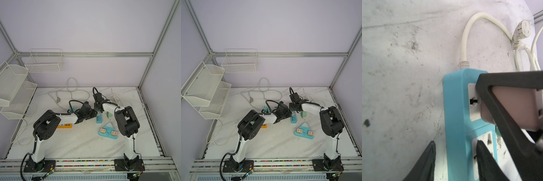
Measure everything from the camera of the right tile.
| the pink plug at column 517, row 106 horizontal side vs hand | right |
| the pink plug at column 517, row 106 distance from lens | 0.076 m |
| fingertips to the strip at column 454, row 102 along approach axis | 0.021 m |
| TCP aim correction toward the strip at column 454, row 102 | 0.001 m left, then 0.033 m up |
